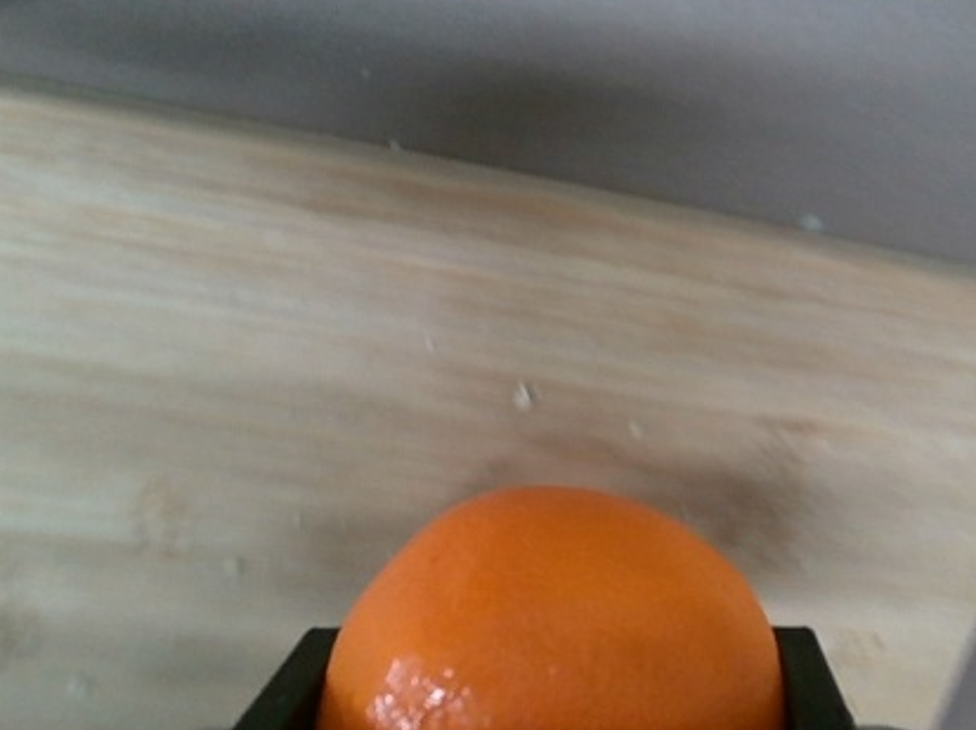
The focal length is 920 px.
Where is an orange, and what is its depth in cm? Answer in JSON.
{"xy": [554, 695], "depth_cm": 10.9}
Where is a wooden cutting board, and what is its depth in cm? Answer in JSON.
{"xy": [197, 355], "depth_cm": 17.6}
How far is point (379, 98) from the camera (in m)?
0.173
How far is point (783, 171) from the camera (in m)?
0.182
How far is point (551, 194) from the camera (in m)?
0.171
